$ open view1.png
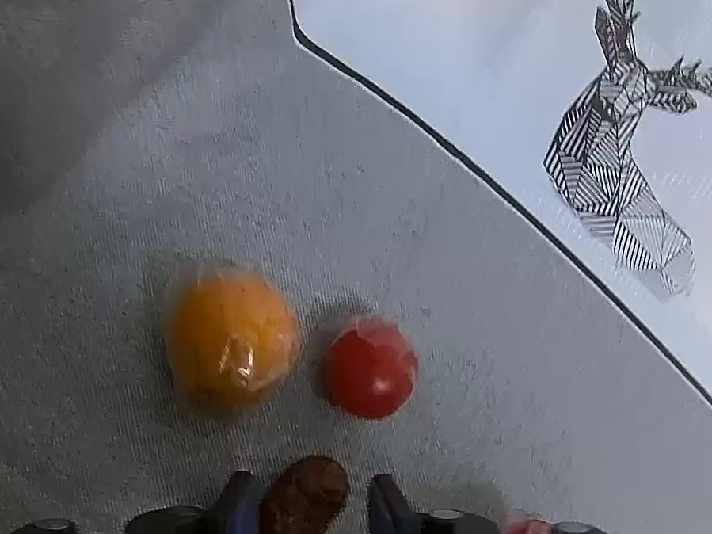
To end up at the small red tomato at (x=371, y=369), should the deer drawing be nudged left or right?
Left.

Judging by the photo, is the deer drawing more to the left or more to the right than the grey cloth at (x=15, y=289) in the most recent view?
Right.

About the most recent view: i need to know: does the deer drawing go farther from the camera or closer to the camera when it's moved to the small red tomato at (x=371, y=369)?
Closer.

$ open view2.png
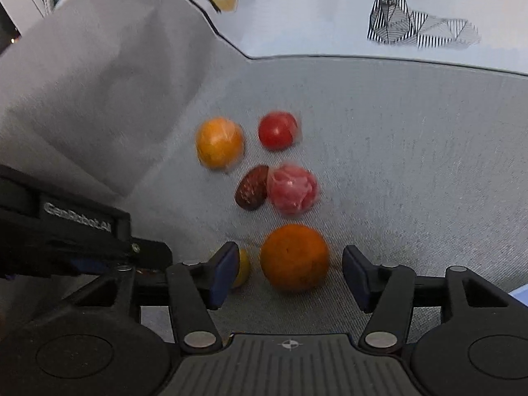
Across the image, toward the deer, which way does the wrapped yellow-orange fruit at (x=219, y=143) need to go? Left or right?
Right.

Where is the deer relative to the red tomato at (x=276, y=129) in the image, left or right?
Right.

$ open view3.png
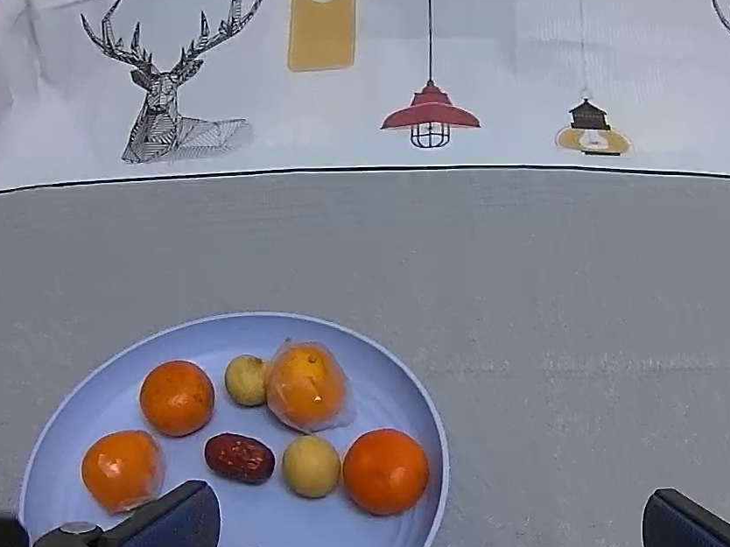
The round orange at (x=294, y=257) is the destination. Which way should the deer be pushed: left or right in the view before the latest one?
Left.

